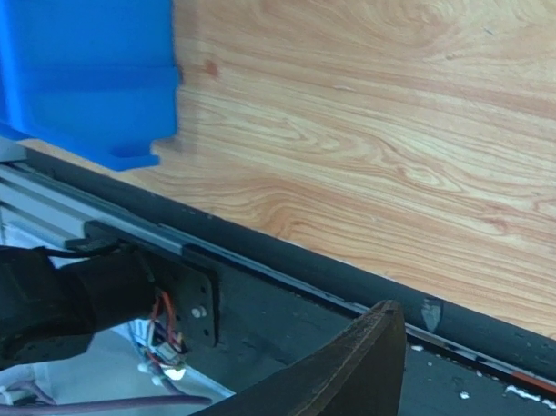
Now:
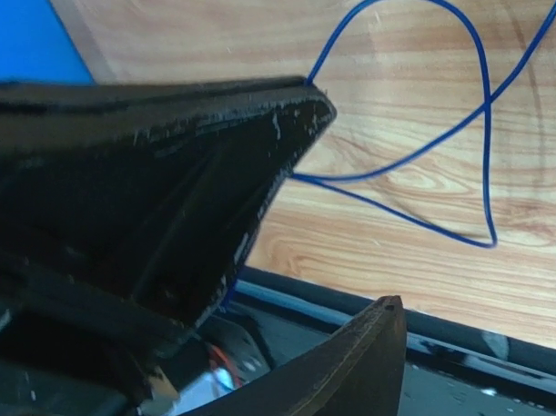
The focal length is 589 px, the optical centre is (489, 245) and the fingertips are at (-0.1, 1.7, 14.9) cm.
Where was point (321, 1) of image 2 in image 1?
[408, 53]
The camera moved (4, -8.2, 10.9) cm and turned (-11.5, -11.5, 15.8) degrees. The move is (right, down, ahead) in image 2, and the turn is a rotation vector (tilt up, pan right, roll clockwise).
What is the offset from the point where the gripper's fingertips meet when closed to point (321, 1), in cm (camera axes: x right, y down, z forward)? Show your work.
In image 1: (408, 53)
Lens distortion: small
Corrected for the turn = (408, 53) rotated by (11.5, 11.5, -15.8) degrees = (454, -67)
Shift in x = 454 - 321 = 133 px
Pixels from centre = 454 - 489 = -35 px
Depth = (focal length * move right - pixels from centre * move ahead) / shift = (589 * 4 - (-35) * 10.9) / 133 = (2356 - (-381.5)) / 133 = 2737.5 / 133 = 20.6 cm
Right of the camera = (x - centre x) * depth / focal length = (321 - 489) * 20.6 / 589 = -5.9 cm
Down from the camera = (y - centre y) * depth / focal length = (1 - 245) * 20.6 / 589 = -8.5 cm
From the fingertips = (right, down, depth) - fingertips = (-5.9, -8.5, 20.6) - (-0.1, 1.7, 14.9) = (-5.8, -10.2, 5.7) cm
If I closed now, would that point be between the fingertips? no
